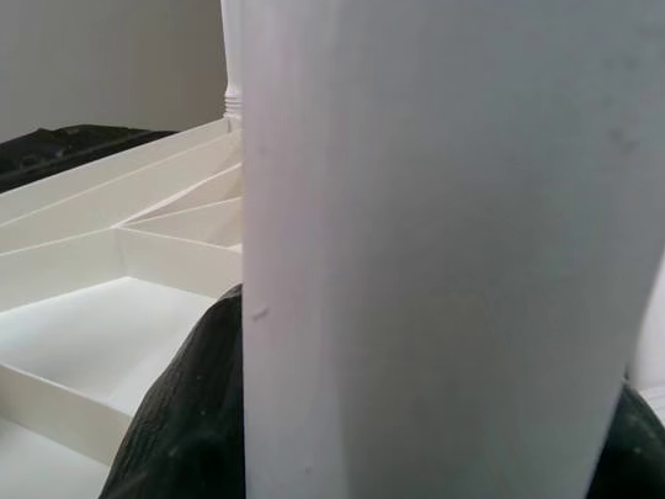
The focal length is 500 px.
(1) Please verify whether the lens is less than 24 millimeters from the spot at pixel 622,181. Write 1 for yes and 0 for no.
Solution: 0
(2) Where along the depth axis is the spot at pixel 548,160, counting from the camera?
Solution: Looks like 49 millimeters.
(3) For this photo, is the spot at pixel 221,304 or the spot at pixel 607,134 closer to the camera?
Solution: That's the spot at pixel 607,134.
